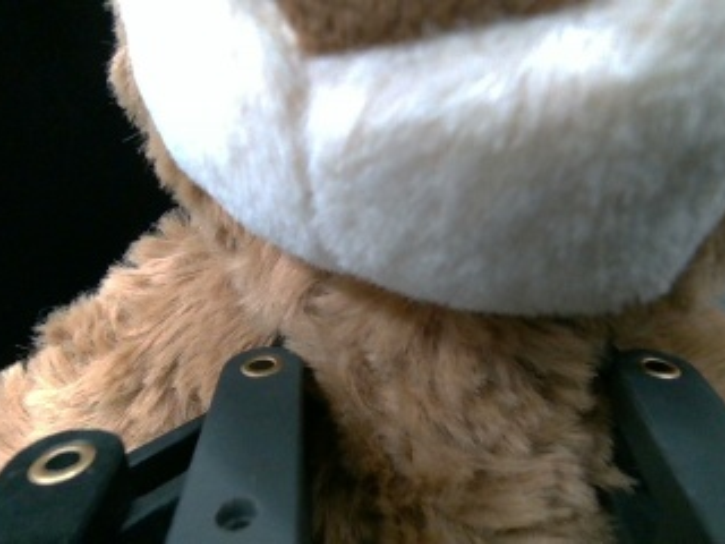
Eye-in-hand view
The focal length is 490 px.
depth of the spot at (x=529, y=413):
7.4 cm
the spot at (x=227, y=508) ↔ the spot at (x=483, y=429) distance:
3.8 cm
the spot at (x=483, y=429) distance from lens:
7.3 cm
Euclidean distance the spot at (x=529, y=413) to the spot at (x=463, y=409):
1.0 cm
